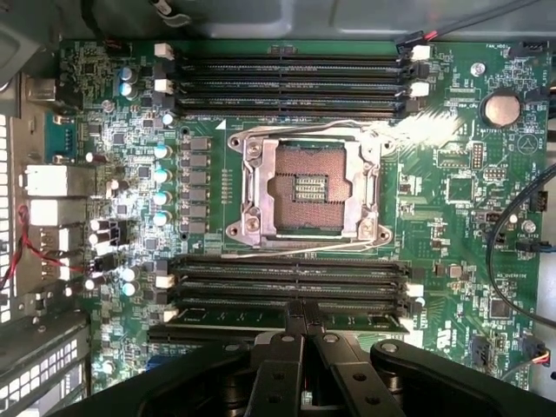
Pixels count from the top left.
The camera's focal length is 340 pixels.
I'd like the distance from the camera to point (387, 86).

20.6 centimeters

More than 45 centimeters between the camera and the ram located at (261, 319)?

nope

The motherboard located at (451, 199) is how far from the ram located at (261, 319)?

13.6 centimeters

